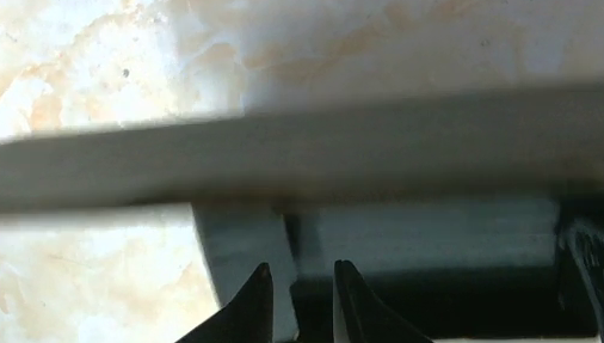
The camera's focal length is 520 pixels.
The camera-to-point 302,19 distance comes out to 0.18 m.
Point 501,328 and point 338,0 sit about 0.13 m from each other.
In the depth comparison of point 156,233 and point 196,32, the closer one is point 196,32.
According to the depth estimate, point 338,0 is 0.18 m from the camera.
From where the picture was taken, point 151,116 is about 0.20 m away.
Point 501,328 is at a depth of 0.19 m.
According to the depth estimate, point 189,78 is 0.19 m from the camera.
